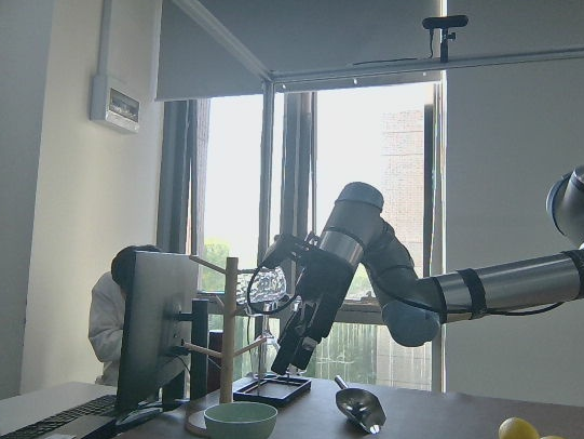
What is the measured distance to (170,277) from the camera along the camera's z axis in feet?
4.038

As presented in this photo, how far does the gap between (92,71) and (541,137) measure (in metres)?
2.317

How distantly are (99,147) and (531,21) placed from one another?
7.669 ft

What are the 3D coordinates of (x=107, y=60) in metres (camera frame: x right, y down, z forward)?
(-0.997, -0.862, 2.755)

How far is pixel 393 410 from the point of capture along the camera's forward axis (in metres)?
1.155

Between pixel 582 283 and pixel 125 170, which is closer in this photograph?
pixel 582 283

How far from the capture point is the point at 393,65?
4.653ft

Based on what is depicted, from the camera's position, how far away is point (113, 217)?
113.76 inches

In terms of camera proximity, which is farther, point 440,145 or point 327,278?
point 440,145

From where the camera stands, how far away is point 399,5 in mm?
2691

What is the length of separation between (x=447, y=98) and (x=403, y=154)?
19.26 inches

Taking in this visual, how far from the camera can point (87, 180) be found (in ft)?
8.807

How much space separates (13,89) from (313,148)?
1.627 meters

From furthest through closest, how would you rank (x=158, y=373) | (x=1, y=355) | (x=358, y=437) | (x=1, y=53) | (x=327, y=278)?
(x=1, y=53)
(x=1, y=355)
(x=158, y=373)
(x=358, y=437)
(x=327, y=278)

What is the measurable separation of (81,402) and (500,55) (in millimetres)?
1508

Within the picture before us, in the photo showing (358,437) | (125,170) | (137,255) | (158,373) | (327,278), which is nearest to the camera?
(327,278)

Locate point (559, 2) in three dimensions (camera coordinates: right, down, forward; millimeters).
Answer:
(1318, -1067, 2416)

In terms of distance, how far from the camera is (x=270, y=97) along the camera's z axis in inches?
63.84

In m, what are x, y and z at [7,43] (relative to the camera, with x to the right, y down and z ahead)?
(-1.384, -0.853, 2.485)

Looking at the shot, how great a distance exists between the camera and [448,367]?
2446 millimetres

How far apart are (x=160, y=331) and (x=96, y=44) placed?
82.46 inches

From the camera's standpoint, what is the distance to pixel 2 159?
7.953 ft
